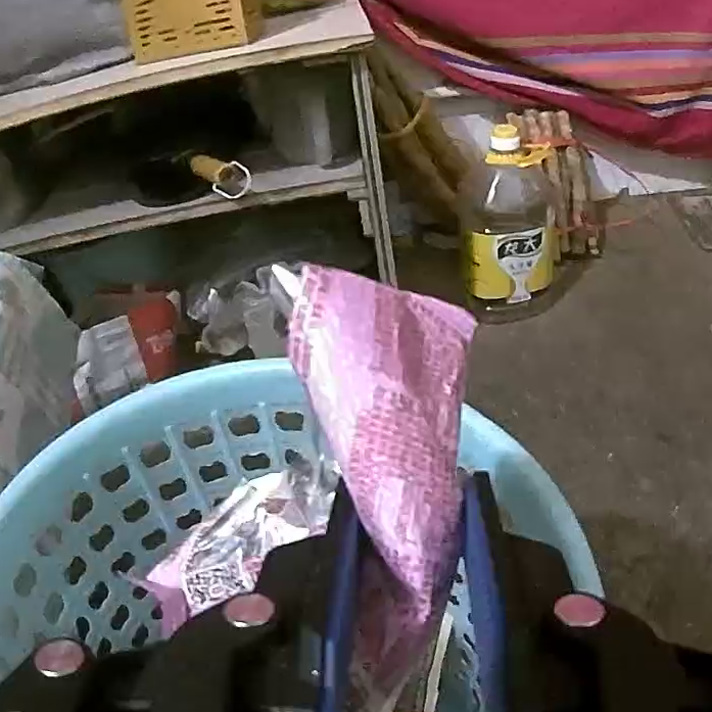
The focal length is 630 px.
<question>What's the minimum gripper opening that fits around the yellow-labelled oil bottle at (507, 207) (centimetres)? Return JSON.</question>
<answer>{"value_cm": 15.2}</answer>
<question>How long is the yellow-labelled oil bottle at (507, 207) please (centimetres)? Return JSON.</question>
<answer>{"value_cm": 32.1}</answer>
<question>From the yellow-labelled oil bottle at (507, 207), how far is the basket at (189, 0) (centimetres)? Return JSON.</question>
<answer>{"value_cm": 58.8}</answer>
